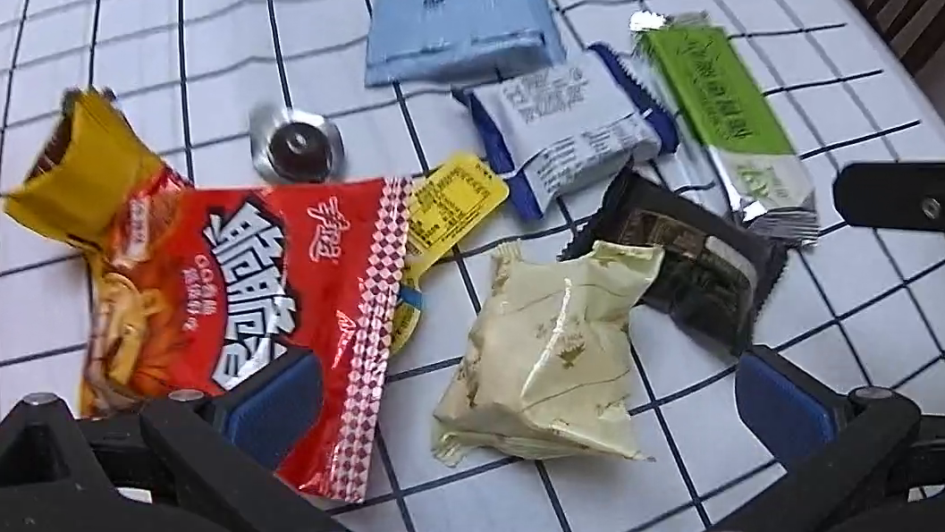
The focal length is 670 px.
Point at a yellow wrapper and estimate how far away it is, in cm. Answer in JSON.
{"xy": [540, 382], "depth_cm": 17.8}
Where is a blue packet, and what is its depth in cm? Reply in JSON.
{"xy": [471, 23], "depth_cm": 28.8}
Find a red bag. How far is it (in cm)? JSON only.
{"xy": [207, 282], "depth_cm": 18.3}
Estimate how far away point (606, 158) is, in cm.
26.1
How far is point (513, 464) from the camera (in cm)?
20.8
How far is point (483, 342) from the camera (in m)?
0.190
